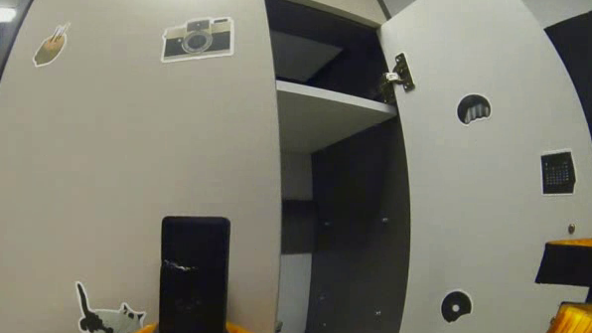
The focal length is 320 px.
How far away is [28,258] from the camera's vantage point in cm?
16.7

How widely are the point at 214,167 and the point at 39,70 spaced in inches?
7.99

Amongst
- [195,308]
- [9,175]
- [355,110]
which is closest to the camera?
[195,308]

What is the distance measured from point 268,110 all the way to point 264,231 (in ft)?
0.294

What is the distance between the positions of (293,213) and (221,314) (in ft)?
1.725

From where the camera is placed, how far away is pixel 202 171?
194 mm

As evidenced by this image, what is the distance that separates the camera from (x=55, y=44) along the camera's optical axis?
0.216 meters

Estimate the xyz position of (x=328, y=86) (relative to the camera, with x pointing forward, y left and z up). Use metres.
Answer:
(0.620, -0.072, 0.177)

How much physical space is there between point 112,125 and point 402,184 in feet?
1.230

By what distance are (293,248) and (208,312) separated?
1.727 feet

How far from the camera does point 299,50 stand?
1.798ft

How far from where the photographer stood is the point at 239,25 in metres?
0.237

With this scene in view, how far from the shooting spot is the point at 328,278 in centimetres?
57.9

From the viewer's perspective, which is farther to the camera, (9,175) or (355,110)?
(355,110)

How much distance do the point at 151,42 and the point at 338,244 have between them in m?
0.483

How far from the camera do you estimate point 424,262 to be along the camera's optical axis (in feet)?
1.198

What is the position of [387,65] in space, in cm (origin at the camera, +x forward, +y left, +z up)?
(45.0, -14.9, 16.9)

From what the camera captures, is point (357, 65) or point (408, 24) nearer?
point (408, 24)

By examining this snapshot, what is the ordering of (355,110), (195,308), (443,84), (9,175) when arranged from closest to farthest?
(195,308) < (9,175) < (443,84) < (355,110)

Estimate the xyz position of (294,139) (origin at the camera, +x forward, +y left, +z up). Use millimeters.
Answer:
(580, 1, 55)

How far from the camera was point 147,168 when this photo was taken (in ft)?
0.638

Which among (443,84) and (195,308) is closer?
(195,308)

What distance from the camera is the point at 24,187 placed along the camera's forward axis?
180mm
